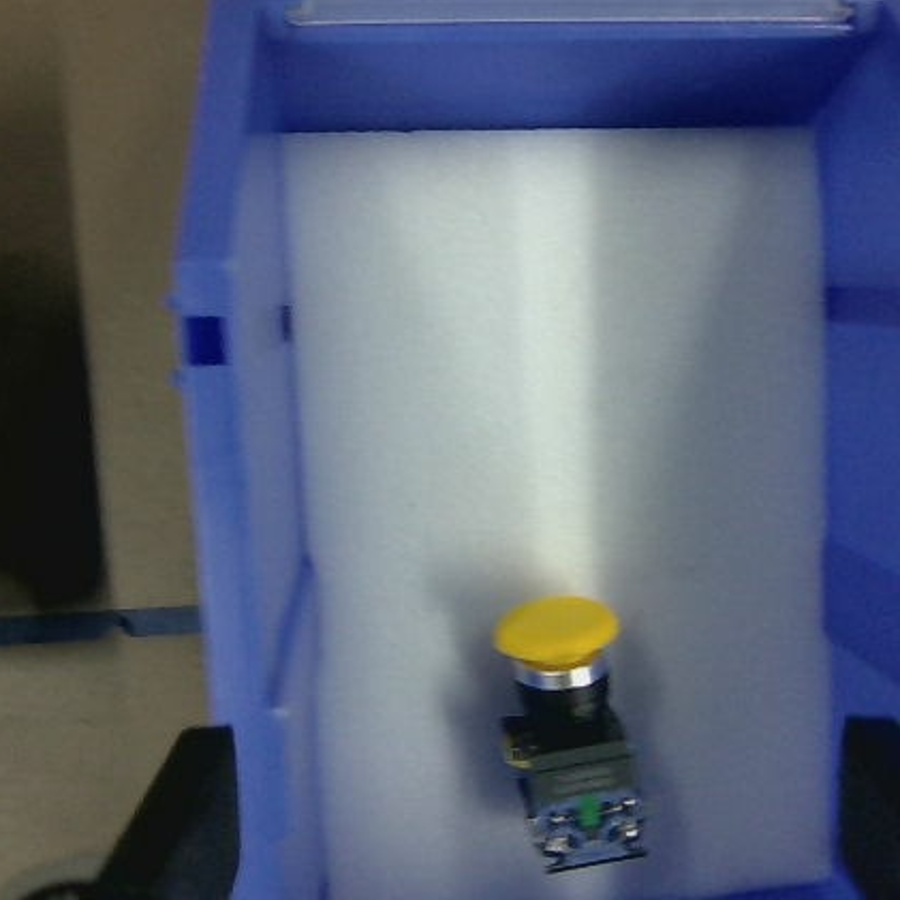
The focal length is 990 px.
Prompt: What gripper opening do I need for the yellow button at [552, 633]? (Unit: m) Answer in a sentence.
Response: Edge to edge, the yellow button at [552, 633] spans 0.038 metres.

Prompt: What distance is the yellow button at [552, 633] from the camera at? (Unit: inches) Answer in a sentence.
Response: The yellow button at [552, 633] has a depth from the camera of 12.0 inches.

